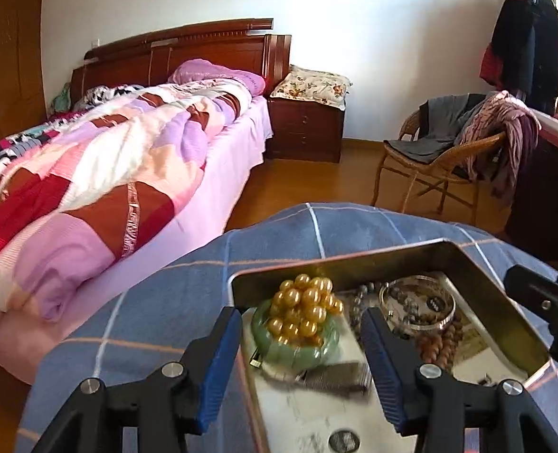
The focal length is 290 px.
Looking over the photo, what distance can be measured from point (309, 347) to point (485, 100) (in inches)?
47.43

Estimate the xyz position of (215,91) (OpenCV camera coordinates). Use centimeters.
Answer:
(-33.7, -70.4, 138.7)

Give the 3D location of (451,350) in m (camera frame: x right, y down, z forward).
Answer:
(0.121, 0.087, 0.167)

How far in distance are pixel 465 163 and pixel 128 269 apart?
1189 millimetres

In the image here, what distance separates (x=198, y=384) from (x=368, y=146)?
2.51 m

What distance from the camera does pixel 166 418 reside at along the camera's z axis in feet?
0.18

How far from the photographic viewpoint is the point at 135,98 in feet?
4.23

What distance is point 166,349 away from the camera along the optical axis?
0.18m

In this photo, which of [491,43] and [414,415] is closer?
[414,415]

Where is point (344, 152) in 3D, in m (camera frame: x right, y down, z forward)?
(0.528, -0.610, 2.294)

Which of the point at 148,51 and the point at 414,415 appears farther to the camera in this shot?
the point at 148,51

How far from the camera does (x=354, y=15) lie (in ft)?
5.87

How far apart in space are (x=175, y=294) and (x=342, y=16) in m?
2.38

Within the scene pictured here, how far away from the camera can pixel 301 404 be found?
159 mm

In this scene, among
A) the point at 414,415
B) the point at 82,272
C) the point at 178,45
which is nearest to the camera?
the point at 414,415

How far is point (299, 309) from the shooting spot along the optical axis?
180mm

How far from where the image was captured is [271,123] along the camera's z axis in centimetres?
198.1

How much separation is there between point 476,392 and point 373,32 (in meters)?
2.47

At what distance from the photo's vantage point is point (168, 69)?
6.399 feet

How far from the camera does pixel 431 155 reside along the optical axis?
1072 millimetres

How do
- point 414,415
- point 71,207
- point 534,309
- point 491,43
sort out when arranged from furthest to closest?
point 491,43 > point 71,207 > point 534,309 > point 414,415

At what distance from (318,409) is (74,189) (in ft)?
2.27
